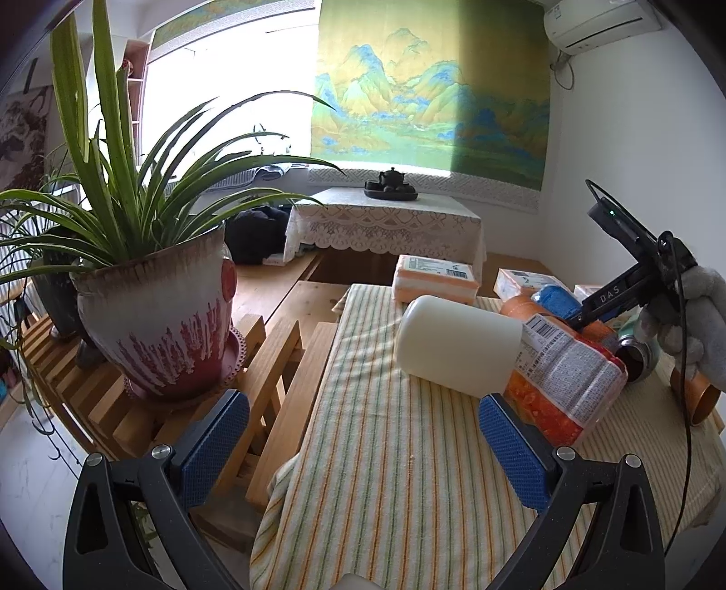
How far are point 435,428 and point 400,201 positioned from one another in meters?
1.063

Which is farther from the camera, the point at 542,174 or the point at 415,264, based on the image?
the point at 542,174

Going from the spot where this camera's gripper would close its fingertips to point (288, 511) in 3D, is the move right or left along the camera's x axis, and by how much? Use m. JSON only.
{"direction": "left", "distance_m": 0.047}

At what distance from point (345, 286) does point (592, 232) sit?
1.283 m

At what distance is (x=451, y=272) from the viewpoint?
0.357 m

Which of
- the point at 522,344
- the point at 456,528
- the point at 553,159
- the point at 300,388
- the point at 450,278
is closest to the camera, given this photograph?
the point at 456,528

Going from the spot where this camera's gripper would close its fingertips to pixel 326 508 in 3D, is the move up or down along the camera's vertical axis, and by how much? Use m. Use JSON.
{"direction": "down", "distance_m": 0.088}

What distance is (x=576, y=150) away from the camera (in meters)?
1.057

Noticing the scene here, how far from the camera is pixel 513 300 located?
294 mm

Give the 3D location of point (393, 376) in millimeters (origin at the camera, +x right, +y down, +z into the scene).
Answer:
(26, 61, 250)

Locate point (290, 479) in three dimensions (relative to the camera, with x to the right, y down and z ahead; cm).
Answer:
(-4.9, 11.3, 15.6)

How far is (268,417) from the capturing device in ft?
0.851

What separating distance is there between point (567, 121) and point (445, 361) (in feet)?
6.142

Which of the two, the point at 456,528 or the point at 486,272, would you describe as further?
the point at 486,272

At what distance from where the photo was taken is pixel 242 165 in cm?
16.3

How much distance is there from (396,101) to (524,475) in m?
1.730

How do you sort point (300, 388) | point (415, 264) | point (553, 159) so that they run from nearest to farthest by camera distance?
1. point (300, 388)
2. point (415, 264)
3. point (553, 159)

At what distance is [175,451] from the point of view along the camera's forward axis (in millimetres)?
61

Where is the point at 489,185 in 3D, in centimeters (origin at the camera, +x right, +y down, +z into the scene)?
(75.1, -75.2, 145.5)

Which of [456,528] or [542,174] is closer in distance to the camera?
[456,528]

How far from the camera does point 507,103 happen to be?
1.160 metres

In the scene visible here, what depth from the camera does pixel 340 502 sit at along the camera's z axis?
14.4 centimetres

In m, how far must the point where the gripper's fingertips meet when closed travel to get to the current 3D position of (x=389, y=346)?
0.159

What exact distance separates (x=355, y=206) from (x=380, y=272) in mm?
486

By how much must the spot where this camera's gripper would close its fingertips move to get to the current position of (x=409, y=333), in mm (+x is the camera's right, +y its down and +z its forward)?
(36, -16, 89)

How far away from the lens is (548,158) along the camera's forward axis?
50.52 inches

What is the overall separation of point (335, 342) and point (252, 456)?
0.472 ft
